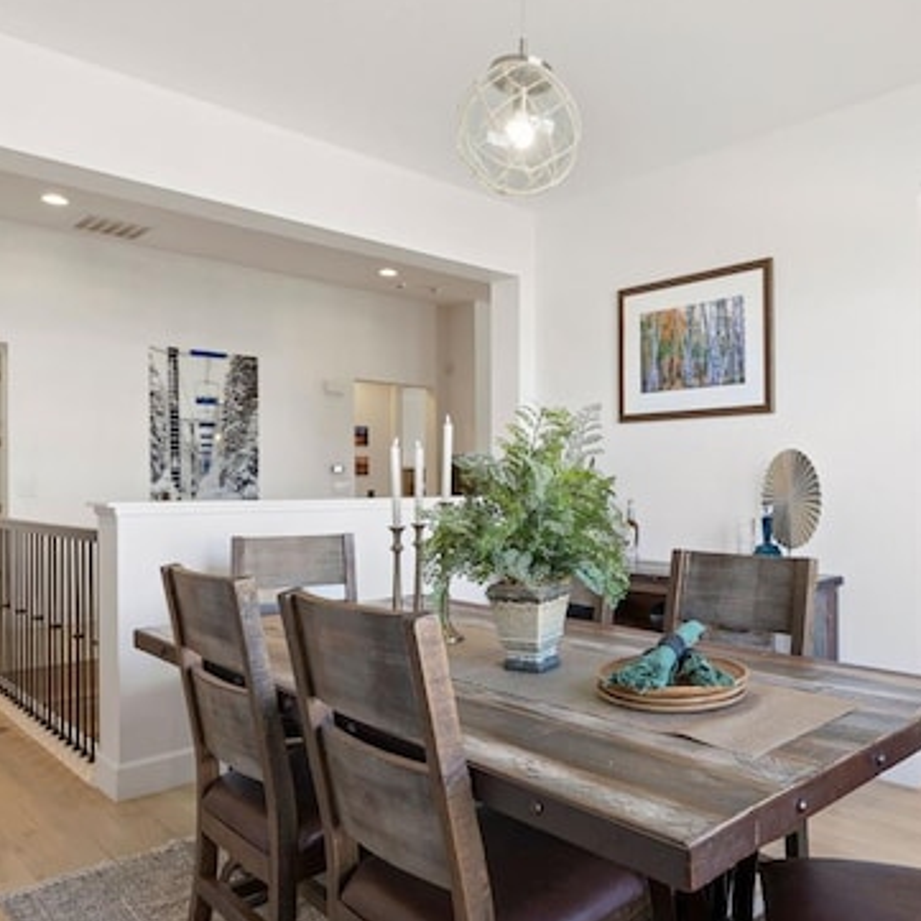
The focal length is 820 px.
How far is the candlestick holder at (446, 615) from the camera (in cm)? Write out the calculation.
Edge pixels: (439, 581), (454, 644)
Actual size ≈ 14.9 cm
Size in the image = √((454 - 439)² + (644 - 581)²) = 65 px
Depth = focal length · actual size / size in the image = 820 · 14.9 / 65 = 188.0 cm
